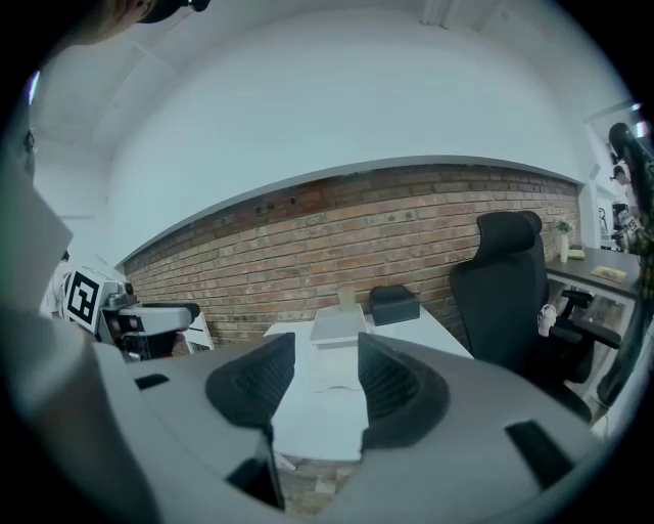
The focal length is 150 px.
(1) What's the 3D distance the surface at column 372, row 191 to the surface at column 238, row 333?
Solution: ~112.2 cm
(2) What's the 3D distance the surface at column 431, row 310 to the surface at column 460, row 178?
Solution: ~70.5 cm
(3) What's the 3D distance the surface at column 352, row 203 to the surface at column 304, row 223?
Solution: ~24.4 cm
(4) From this vantage point, how far off is the surface at column 316, row 289?
Solution: ~75.4 cm
